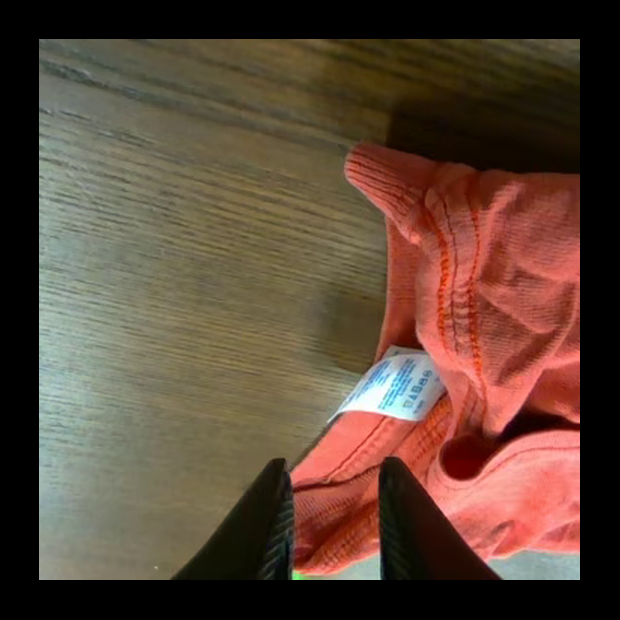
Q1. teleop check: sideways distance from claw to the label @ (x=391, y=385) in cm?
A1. 1.5 centimetres right

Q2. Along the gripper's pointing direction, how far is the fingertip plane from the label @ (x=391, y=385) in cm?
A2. about 4.5 centimetres

